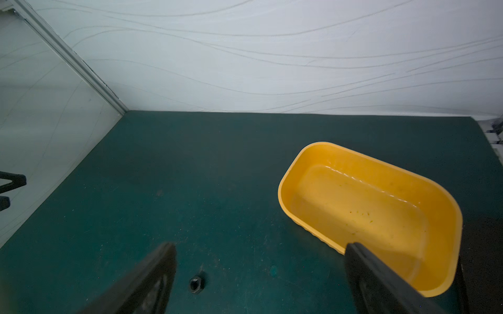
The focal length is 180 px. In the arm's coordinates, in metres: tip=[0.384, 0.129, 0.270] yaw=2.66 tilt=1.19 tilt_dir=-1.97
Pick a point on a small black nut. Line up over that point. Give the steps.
Small black nut: pixel (196, 284)
Where the gripper would land: (290, 297)
Offset right in the picture ≈ -0.169 m
Offset up in the picture ≈ 0.020 m
Picture right, in the arm's axes = (cos(yaw), sin(yaw)) = (cos(2.66), sin(2.66)) = (-0.886, 0.463)
Picture up, in the arm's axes = (-sin(yaw), cos(yaw)) = (-0.463, -0.886)
Move = offset right × picture right + offset up × picture up = -0.169 × (-0.886, 0.463) + 0.020 × (-0.463, -0.886) = (0.140, -0.096) m
New position = tip + move = (0.384, 0.129) + (0.140, -0.096) = (0.524, 0.033) m
Length of the move = √(0.140² + (-0.096)²) = 0.170 m
Lined up to begin with (within 0.02 m)? 0.170 ≥ 0.02, so no
